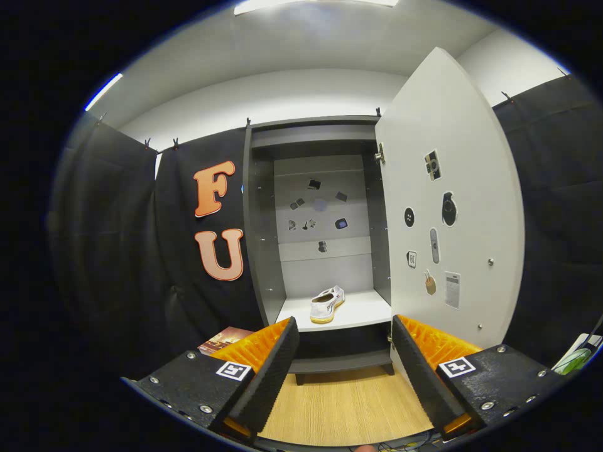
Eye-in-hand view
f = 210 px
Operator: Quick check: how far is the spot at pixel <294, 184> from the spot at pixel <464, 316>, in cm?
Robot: Around 70.8cm, point to point.
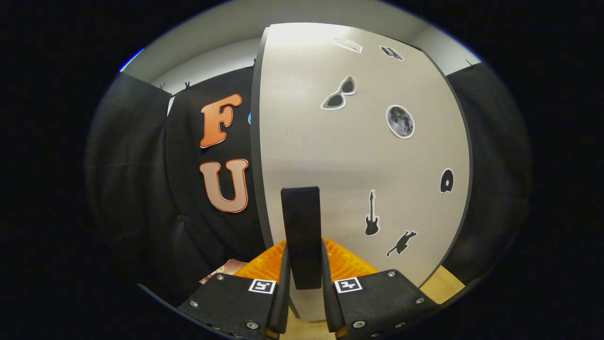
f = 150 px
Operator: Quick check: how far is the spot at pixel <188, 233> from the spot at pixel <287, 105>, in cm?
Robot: Around 103.1cm, point to point.
